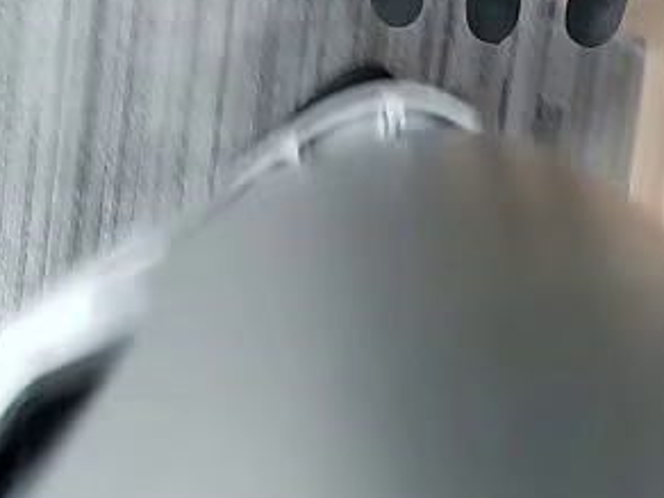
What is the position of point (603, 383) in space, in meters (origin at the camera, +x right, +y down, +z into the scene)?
(0.041, 0.020, 0.102)

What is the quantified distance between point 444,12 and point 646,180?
0.845 ft

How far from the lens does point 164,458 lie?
0.115m

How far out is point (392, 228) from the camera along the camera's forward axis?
15.3 cm

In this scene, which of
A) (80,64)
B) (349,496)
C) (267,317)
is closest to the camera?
(349,496)

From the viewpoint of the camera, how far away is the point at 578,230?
141mm

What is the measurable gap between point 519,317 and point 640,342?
0.020m

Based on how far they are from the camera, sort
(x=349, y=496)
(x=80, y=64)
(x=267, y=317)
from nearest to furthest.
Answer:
(x=349, y=496) → (x=267, y=317) → (x=80, y=64)

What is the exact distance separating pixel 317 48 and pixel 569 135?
0.859 feet

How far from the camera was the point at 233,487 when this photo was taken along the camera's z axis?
0.341 feet

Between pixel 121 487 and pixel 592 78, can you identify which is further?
pixel 592 78

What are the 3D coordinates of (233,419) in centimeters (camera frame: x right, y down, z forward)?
(-1.5, 2.6, 11.6)

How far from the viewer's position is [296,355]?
12.3 centimetres

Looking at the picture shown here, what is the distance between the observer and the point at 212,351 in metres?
0.132

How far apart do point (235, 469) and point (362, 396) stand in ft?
0.067

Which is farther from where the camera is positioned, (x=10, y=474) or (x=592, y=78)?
(x=592, y=78)

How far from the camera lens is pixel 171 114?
2.023ft

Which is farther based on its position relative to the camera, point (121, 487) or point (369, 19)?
point (369, 19)

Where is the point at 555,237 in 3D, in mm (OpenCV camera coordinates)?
(46, -2, 139)

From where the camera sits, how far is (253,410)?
0.380 ft

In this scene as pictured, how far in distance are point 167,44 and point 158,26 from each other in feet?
0.052

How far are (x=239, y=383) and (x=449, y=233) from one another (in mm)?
53

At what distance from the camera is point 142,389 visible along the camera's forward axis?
133mm
